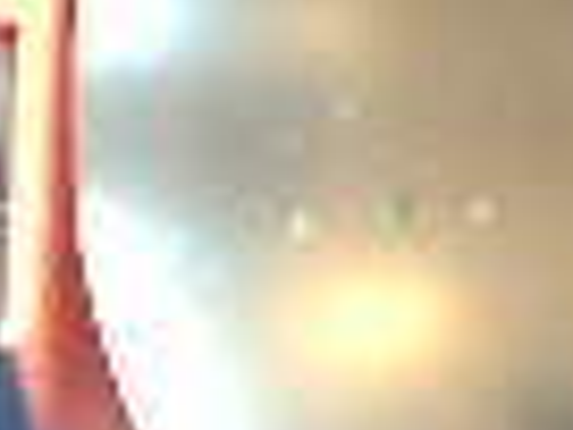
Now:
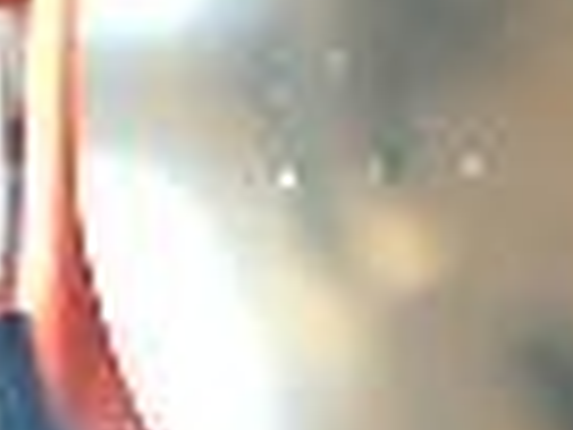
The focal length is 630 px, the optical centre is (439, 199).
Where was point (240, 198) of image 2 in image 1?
[248, 242]
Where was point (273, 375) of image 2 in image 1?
[282, 410]
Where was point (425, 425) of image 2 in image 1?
out of view
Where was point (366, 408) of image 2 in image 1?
out of view
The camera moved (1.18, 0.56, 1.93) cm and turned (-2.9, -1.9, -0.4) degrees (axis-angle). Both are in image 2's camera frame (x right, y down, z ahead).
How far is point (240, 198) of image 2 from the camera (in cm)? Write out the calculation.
Same point in image 1: (248, 242)
Lens distortion: small
Without the rotation = (248, 242) rotated by (2.9, 1.9, 0.4) degrees = (271, 209)
Shift in x = 271 - 240 = 31 px
Pixels from centre = 271 - 439 = -168 px
Depth = (focal length × move right - pixels from centre × move ahead) / shift = (630 × 1.18 - (-168) × 1.93) / 31 = (743.4 - (-324.24)) / 31 = 1067.64 / 31 = 34.4 cm
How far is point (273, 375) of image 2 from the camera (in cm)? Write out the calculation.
Same point in image 1: (282, 410)
Lens distortion: too large to triangulate
Depth ≈ 33.3 cm
